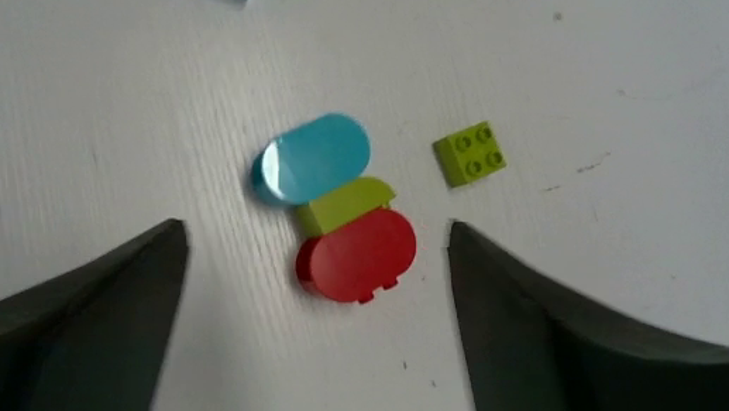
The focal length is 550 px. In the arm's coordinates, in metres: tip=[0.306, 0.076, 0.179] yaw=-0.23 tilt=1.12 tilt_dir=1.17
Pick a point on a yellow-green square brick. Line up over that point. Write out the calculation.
Yellow-green square brick: at (468, 154)
Spot straight below the gripper: (227, 259)
Error right in the picture ≈ 0.140 m
Error up in the picture ≈ 0.067 m
Picture right, in the arm's axes = (cos(yaw), sin(yaw)) = (cos(-0.23), sin(-0.23)) = (0.974, -0.228)
Picture up, in the arm's axes = (-sin(yaw), cos(yaw)) = (0.228, 0.974)
Move = error right × picture right + error up × picture up = 0.140 × (0.974, -0.228) + 0.067 × (0.228, 0.974) = (0.152, 0.033) m
Target = tip + move = (0.306, 0.076) + (0.152, 0.033) = (0.458, 0.109) m
Length of the move = √(0.152² + 0.033²) = 0.156 m
Lined up before moving (within 0.02 m)? 0.156 ≥ 0.02, so no
